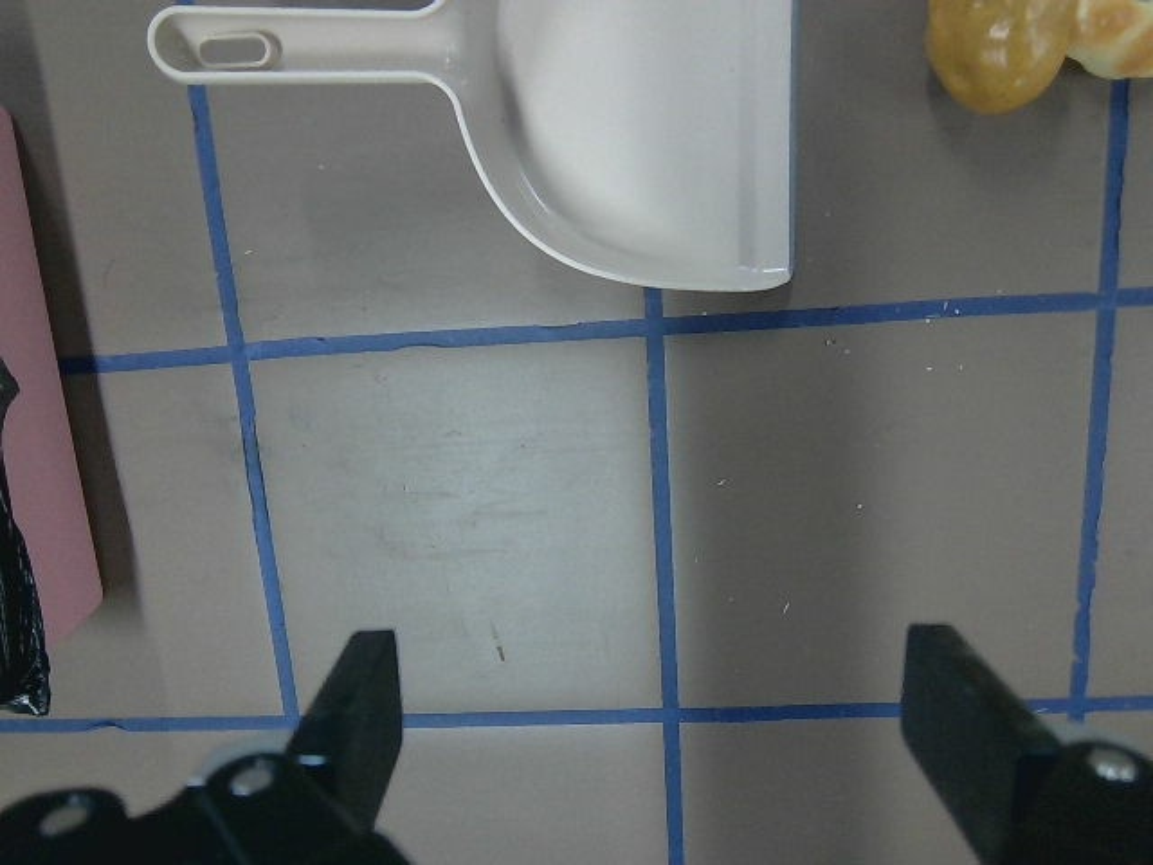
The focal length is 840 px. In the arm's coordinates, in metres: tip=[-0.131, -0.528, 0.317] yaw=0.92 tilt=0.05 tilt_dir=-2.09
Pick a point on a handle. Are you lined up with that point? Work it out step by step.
Handle: pixel (199, 44)
Going straight down, the gripper lands at: (653, 378)
Error right in the picture ≈ -0.199 m
Error up in the picture ≈ 0.162 m
Picture right, in the arm's axes = (cos(yaw), sin(yaw)) = (cos(0.92), sin(0.92)) = (0.606, 0.796)
Picture up, in the arm's axes = (-sin(yaw), cos(yaw)) = (-0.796, 0.606)
Move = error right * picture right + error up * picture up = -0.199 * (0.606, 0.796) + 0.162 * (-0.796, 0.606) = (-0.250, -0.060) m
New position = tip + move = (-0.131, -0.528) + (-0.250, -0.060) = (-0.381, -0.588) m
Length of the move = sqrt((-0.250)^2 + (-0.060)^2) = 0.257 m
Lined up (within 0.02 m)? 0.257 >= 0.02, so no
